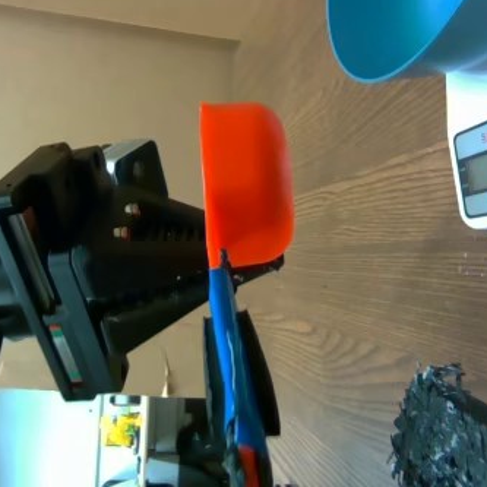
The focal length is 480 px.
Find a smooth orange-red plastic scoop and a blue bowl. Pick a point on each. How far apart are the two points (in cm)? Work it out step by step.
Smooth orange-red plastic scoop: pixel (243, 142), depth ≈ 15.8 cm
Blue bowl: pixel (424, 16), depth ≈ 30.5 cm
Difference across the image ≈ 17.5 cm
Depth difference = 30.5 - 15.8 = 14.7 cm
Total distance = √(difference across the image² + depth difference²) = √(17.5² + 14.7²) = 22.9 cm
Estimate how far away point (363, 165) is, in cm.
46.1
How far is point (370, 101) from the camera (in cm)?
45.7
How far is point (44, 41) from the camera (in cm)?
93.9
